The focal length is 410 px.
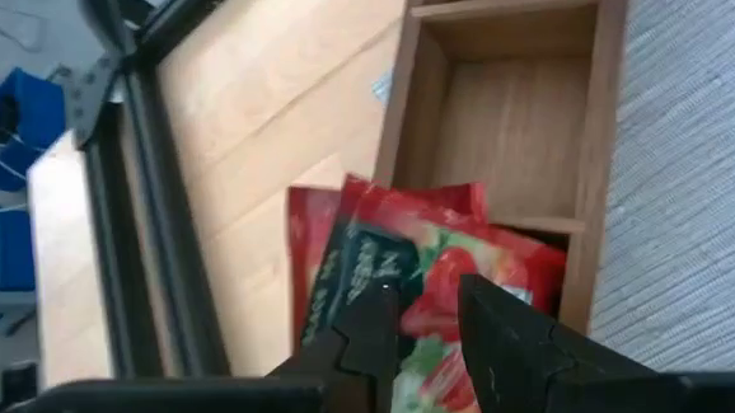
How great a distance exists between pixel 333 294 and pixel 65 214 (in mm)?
355

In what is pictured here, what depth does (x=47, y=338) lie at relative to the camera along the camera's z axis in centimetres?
35.5

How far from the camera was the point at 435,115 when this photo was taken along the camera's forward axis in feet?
0.59

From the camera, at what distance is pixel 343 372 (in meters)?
0.06

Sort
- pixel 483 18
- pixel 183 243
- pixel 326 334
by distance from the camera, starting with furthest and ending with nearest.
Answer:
pixel 183 243
pixel 483 18
pixel 326 334

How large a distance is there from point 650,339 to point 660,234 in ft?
0.12

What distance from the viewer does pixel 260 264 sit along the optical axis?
0.789 feet

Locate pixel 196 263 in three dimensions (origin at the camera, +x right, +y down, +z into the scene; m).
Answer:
(-0.106, 0.036, 0.259)

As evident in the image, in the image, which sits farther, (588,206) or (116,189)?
(116,189)

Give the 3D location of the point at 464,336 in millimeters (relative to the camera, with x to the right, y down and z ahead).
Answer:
(23, 31, 96)

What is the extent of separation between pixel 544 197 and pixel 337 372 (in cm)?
13.0

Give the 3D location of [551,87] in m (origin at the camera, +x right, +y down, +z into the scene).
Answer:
(0.077, -0.050, 0.168)

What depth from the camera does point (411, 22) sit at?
160mm

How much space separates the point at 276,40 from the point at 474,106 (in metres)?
0.14

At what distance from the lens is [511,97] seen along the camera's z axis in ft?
0.58

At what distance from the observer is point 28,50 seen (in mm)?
2439

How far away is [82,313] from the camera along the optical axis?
0.32m

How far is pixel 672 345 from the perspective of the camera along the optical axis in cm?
13.6

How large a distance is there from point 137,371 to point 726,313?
29.8 centimetres

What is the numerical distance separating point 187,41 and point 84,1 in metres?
0.08

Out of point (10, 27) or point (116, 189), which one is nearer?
point (116, 189)

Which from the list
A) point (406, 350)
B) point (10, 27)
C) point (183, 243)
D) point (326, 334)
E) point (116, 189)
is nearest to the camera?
point (326, 334)

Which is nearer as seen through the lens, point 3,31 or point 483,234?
point 483,234
